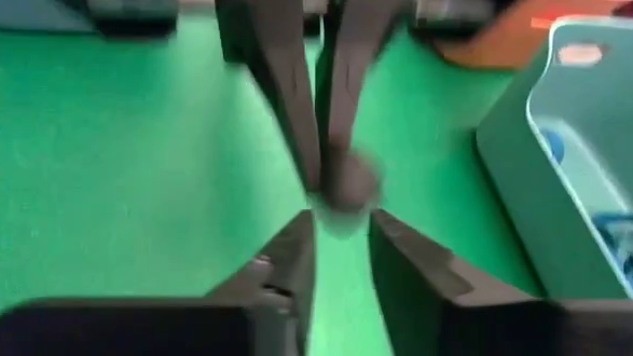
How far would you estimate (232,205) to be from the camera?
270 mm

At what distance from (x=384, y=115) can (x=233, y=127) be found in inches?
5.97

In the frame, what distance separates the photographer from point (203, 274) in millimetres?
242

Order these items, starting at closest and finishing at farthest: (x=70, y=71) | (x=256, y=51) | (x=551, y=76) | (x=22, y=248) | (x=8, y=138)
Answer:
(x=256, y=51) < (x=22, y=248) < (x=8, y=138) < (x=70, y=71) < (x=551, y=76)

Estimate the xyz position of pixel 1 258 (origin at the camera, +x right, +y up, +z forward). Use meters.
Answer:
(-0.199, -0.051, 0.213)

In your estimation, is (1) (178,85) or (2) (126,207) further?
(1) (178,85)

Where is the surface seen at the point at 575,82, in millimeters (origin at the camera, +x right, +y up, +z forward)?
(260, 96, 355)

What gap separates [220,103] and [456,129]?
244 millimetres

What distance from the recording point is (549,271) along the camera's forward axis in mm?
293

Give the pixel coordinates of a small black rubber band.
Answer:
(346, 183)

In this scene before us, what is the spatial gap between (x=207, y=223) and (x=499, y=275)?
0.25 m

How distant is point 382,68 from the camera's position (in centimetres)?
38.7

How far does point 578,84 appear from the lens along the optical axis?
1.171 feet

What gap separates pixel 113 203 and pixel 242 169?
97mm

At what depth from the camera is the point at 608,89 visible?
1.202ft

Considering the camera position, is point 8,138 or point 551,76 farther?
point 551,76

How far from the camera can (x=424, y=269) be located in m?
0.07

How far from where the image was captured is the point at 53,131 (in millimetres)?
258
